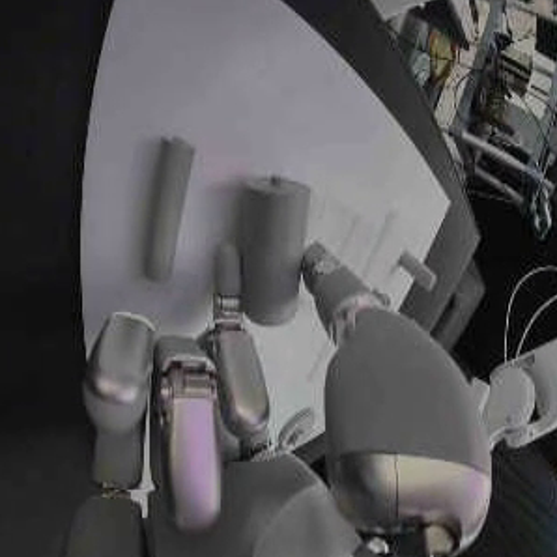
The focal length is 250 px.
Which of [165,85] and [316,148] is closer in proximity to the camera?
[165,85]

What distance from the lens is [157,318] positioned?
0.129 metres

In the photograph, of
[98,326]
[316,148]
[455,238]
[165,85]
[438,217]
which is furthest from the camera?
[455,238]

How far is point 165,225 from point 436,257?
1.344 ft

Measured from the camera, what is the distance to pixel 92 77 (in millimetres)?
72

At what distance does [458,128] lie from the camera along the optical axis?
2.631 ft

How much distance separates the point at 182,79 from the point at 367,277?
19.9cm

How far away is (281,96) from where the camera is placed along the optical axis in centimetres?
11.6

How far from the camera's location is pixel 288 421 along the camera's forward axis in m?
0.298

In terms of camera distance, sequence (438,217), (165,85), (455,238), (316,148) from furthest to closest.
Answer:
(455,238) > (438,217) > (316,148) > (165,85)

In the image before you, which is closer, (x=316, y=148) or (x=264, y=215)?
(x=264, y=215)

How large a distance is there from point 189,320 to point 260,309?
0.047 m

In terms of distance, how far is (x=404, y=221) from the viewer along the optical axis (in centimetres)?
23.6

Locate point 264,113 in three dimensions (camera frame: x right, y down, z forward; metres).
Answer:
(-0.007, -0.066, 0.116)

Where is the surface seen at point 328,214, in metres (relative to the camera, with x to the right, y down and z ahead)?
(0.034, -0.036, 0.170)

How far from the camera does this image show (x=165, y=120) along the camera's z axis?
92 millimetres

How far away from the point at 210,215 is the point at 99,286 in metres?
0.062

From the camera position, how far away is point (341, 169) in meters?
0.160

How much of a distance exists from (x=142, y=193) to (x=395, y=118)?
0.585 ft

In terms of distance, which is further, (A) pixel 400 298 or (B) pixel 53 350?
(A) pixel 400 298

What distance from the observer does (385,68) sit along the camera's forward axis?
0.473 ft

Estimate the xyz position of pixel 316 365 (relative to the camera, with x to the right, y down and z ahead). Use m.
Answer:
(0.043, 0.076, 0.265)

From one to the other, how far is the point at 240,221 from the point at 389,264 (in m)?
0.182
